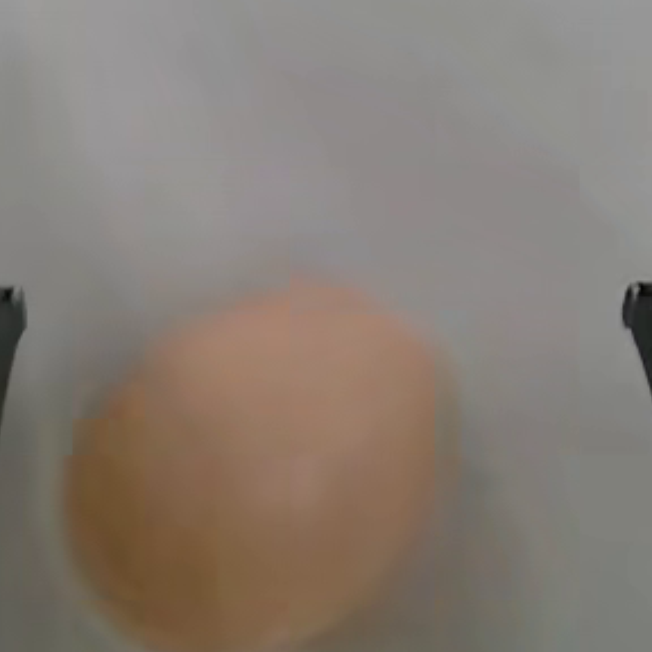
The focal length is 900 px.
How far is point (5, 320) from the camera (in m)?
0.096
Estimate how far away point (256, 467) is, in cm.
9.5
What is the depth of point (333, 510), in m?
0.097
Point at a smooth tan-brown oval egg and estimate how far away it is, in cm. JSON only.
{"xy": [252, 483], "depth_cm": 9.5}
